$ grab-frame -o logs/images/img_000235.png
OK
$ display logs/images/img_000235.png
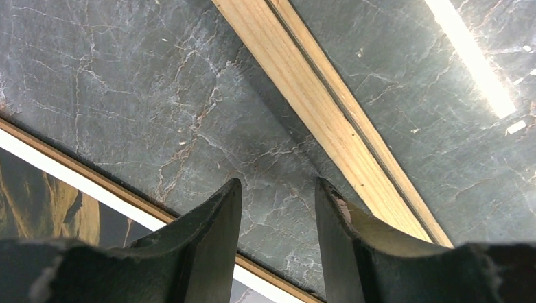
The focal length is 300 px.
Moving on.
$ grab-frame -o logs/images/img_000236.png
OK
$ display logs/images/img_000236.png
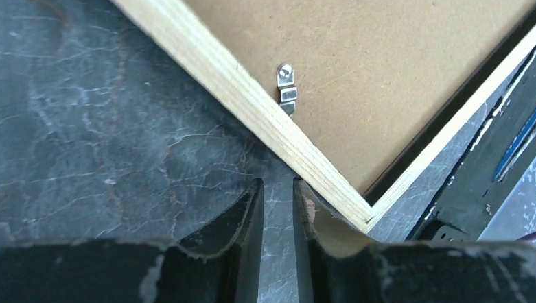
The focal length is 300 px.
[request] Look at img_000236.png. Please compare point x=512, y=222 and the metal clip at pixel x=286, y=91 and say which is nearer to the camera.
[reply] metal clip at pixel x=286, y=91
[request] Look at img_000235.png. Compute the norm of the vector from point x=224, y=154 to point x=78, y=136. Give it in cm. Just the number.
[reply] 8.5
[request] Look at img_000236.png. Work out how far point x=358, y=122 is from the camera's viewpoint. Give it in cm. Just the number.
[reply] 16.2
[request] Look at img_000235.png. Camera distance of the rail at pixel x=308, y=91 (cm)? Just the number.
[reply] 12.7
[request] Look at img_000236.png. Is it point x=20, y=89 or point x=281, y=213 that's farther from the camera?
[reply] point x=281, y=213
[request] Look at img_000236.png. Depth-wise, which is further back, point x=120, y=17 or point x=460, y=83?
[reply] point x=460, y=83
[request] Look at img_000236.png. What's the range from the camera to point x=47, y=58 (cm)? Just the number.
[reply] 9.8
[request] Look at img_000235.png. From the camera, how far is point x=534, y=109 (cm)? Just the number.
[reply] 11.3
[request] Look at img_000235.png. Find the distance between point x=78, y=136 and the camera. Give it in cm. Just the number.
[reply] 16.9
